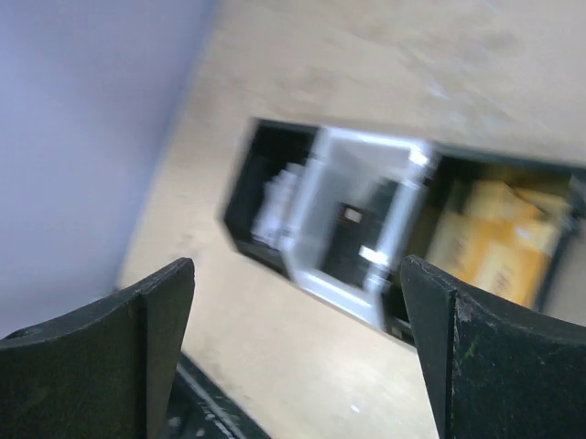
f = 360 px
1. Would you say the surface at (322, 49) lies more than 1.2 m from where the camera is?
No
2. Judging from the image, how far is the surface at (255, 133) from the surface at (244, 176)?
Around 0.058 m
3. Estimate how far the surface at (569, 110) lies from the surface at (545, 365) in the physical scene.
Around 0.355 m
